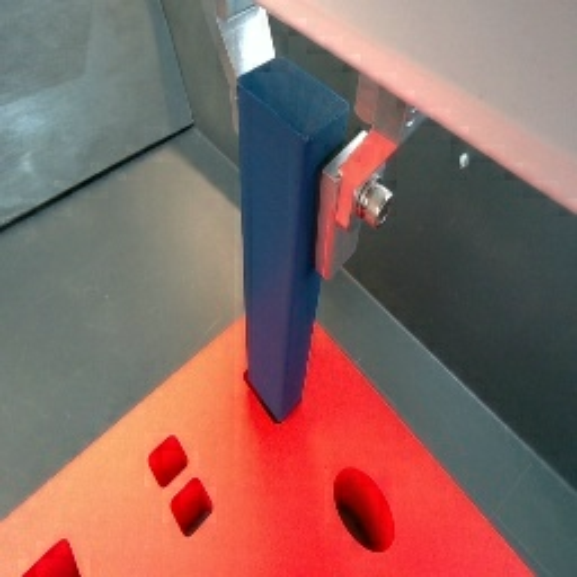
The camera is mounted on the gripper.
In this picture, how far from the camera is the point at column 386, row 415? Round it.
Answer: Approximately 22 cm.
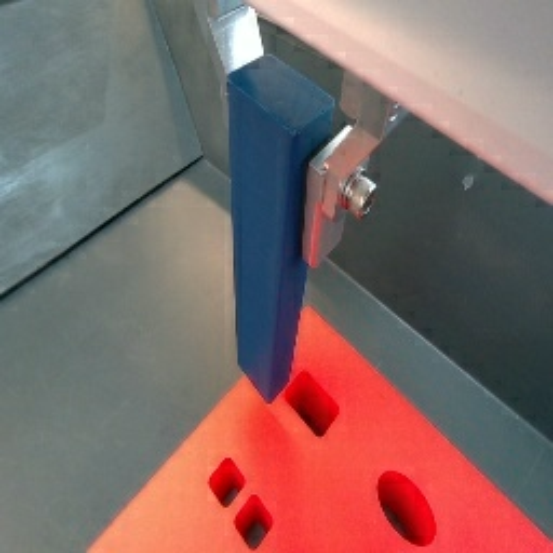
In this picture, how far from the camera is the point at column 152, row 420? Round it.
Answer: Approximately 29 cm.
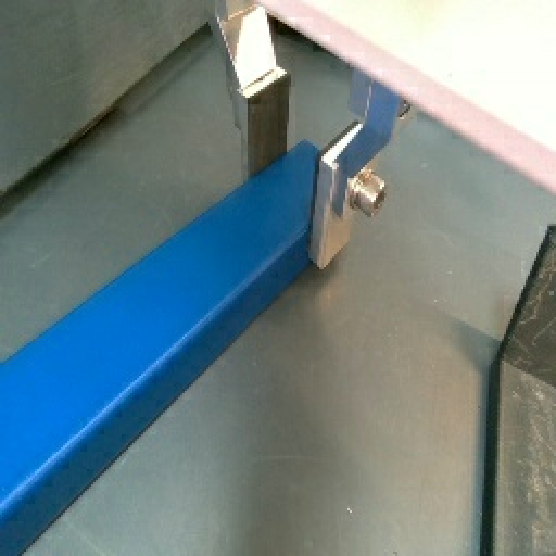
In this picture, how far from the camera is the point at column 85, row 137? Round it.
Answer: Approximately 18 cm.
